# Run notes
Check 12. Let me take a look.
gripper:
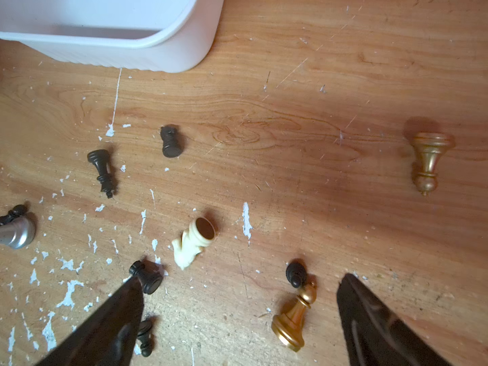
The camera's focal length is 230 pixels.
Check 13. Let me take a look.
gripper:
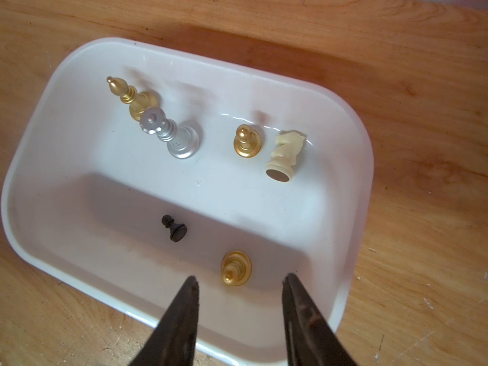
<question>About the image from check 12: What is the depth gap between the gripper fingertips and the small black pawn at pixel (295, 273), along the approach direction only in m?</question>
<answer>0.058 meters</answer>
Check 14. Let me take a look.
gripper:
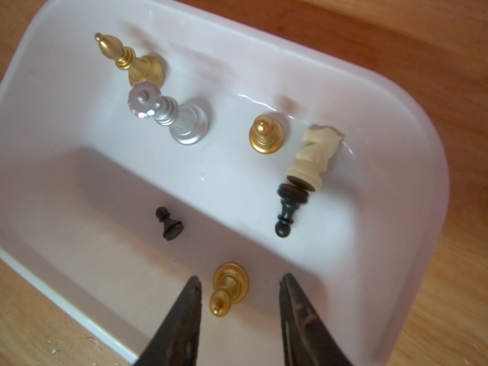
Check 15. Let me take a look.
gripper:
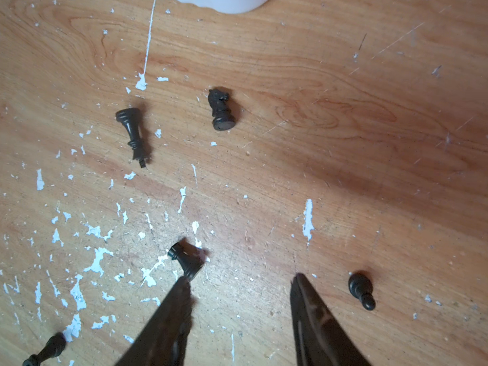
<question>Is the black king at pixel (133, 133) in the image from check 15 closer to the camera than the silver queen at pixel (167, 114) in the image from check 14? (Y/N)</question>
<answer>N</answer>
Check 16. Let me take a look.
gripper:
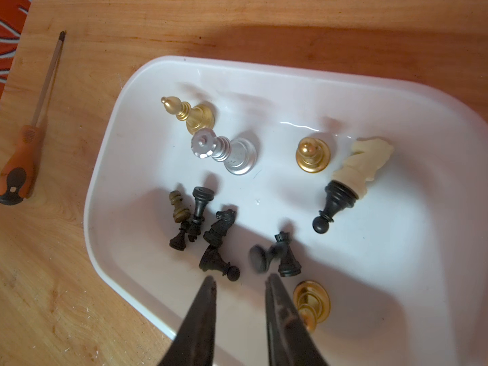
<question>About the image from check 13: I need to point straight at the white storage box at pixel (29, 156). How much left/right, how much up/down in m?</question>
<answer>Left 0.169 meters, then up 0.009 meters</answer>
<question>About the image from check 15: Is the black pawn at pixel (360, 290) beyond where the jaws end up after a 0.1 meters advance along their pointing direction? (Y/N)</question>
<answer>N</answer>
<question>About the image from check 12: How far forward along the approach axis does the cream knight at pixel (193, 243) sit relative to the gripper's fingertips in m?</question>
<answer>0.077 meters</answer>
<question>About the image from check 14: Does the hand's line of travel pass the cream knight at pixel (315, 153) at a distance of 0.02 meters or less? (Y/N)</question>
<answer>N</answer>
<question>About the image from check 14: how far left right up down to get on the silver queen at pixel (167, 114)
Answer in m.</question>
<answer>Left 0.046 meters, then up 0.048 meters</answer>
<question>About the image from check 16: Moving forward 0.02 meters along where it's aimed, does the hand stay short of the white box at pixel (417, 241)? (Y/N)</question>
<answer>Y</answer>
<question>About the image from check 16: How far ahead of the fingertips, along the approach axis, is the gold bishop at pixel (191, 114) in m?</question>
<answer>0.138 meters</answer>
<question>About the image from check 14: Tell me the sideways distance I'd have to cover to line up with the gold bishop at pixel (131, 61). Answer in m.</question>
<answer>Left 0.082 meters</answer>
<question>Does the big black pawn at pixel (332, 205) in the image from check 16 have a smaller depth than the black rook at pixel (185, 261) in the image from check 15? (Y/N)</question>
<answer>Y</answer>
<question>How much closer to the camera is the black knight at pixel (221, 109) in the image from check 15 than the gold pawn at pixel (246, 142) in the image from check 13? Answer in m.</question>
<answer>0.028 meters</answer>
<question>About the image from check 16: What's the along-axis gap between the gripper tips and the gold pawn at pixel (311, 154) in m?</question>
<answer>0.080 meters</answer>
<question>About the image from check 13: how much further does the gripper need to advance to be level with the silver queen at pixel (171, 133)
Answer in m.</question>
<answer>0.106 meters</answer>
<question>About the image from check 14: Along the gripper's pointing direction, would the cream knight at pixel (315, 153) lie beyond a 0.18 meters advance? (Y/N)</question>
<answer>N</answer>
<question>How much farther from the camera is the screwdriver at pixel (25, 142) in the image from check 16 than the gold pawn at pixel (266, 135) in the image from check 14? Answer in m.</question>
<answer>0.196 meters</answer>
